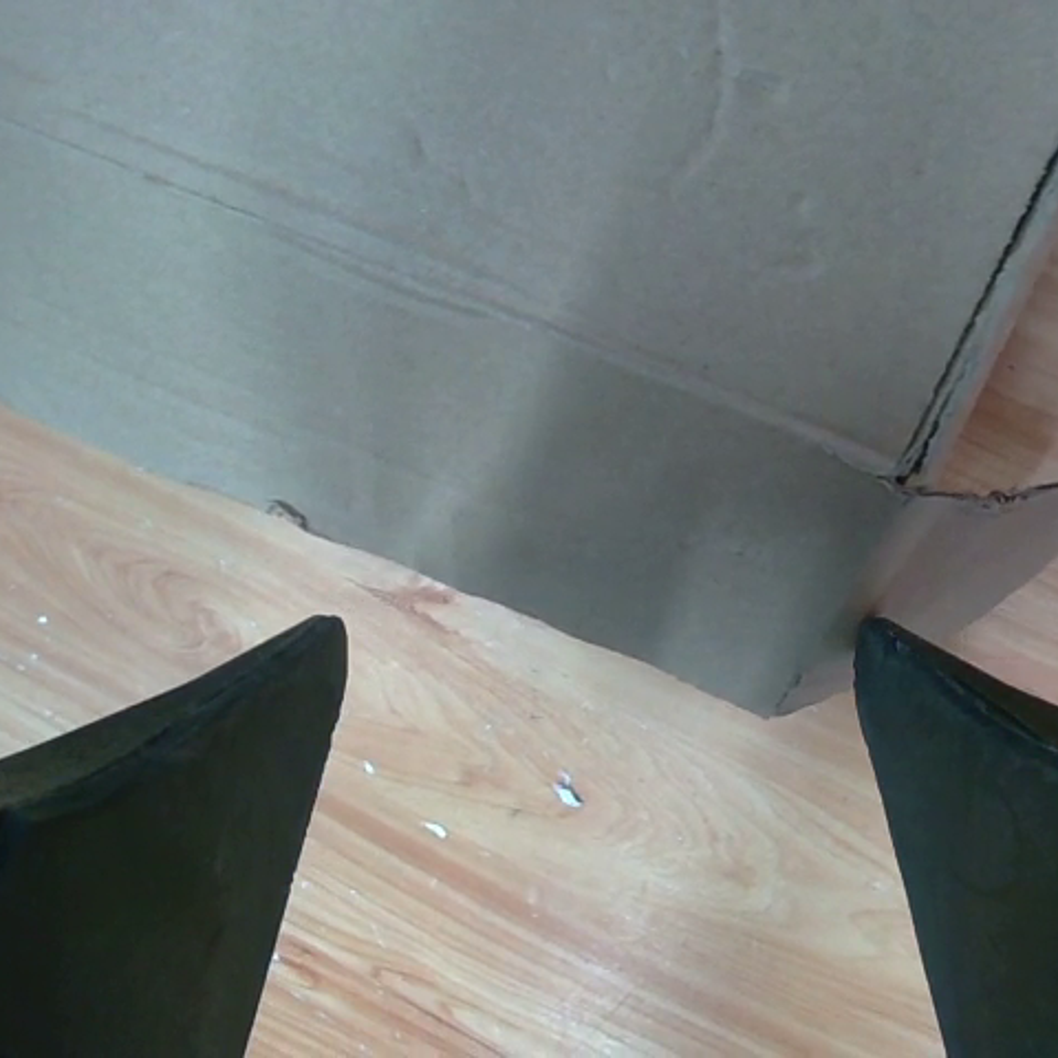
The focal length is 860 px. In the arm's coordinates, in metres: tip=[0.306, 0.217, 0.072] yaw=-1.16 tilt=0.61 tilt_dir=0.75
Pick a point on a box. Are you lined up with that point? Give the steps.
Box: at (598, 309)
Spot straight below the gripper: (578, 619)
Offset right in the image ≈ 0.005 m
Offset up in the image ≈ 0.054 m
Image right, in the arm's axes = (cos(yaw), sin(yaw)) = (cos(-1.16), sin(-1.16)) = (0.399, -0.917)
Image up, in the arm's axes = (-sin(yaw), cos(yaw)) = (0.917, 0.399)
Move = offset right × image right + offset up × image up = 0.005 × (0.399, -0.917) + 0.054 × (0.917, 0.399) = (0.052, 0.017) m
Goal = tip + move = (0.306, 0.217) + (0.052, 0.017) = (0.358, 0.234) m
Distance to move = √(0.052² + 0.017²) = 0.055 m
Lined up (within 0.02 m)? 0.055 ≥ 0.02, so no
